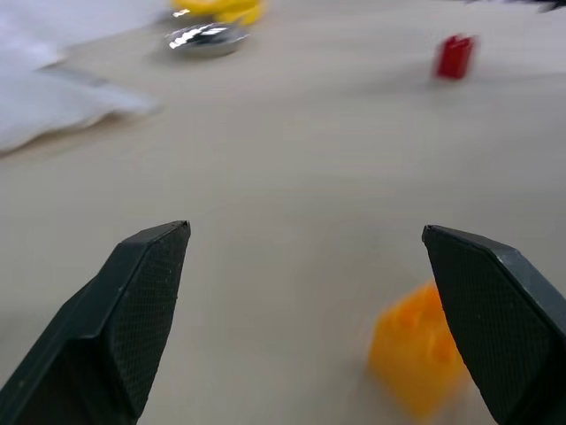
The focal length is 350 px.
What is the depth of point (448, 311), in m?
0.087
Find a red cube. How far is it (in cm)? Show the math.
Location: (455, 53)
Edges: (451, 78), (459, 34)
Size in the image = √((459 - 451)² + (78 - 34)²) = 45 px
True size ≈ 4.8 cm
Distance from the camera = focal length × true size / size in the image = 350 × 4.8 / 45 = 37.3 cm
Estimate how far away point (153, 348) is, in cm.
7.3
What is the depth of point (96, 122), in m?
0.370
